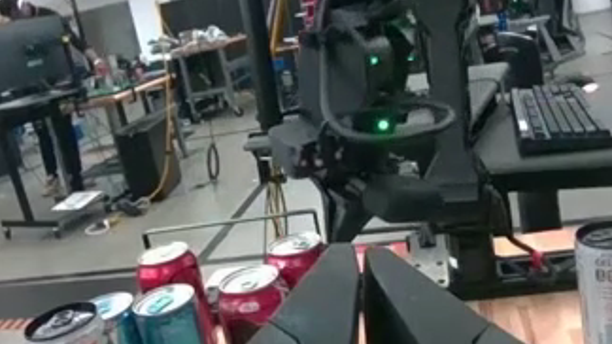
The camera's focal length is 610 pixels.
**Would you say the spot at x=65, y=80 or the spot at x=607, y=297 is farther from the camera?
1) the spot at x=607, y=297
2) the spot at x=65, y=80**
2) the spot at x=65, y=80

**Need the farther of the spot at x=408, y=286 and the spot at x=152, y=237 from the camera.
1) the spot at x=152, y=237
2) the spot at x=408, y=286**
1) the spot at x=152, y=237

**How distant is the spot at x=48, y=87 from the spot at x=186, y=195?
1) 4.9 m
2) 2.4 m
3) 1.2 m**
3) 1.2 m

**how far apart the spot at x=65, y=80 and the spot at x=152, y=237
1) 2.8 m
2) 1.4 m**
2) 1.4 m

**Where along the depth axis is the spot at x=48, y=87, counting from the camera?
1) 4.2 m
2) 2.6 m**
1) 4.2 m

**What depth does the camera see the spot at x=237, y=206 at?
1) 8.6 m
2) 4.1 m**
2) 4.1 m

